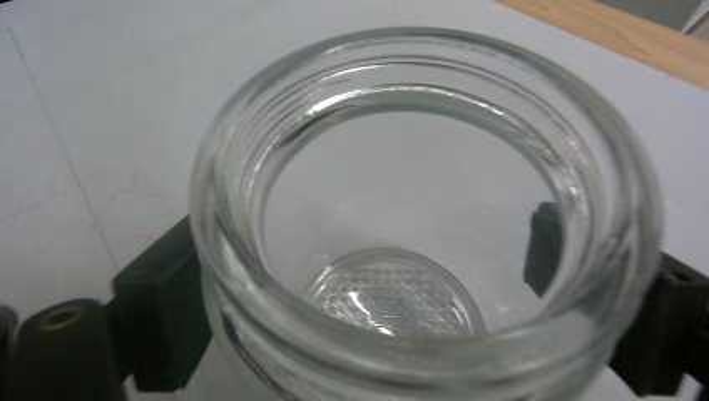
Of pixel (216, 57) and pixel (443, 311), the camera is closer to pixel (443, 311).
Pixel (676, 256) and pixel (166, 86) sit about 27.3 cm from each other.
The image puts pixel (37, 261) at a depth of 15.5 cm.
The depth of pixel (532, 34) is 25.2 cm.
In this image, the depth of pixel (166, 86) is roughly 22.4 cm.
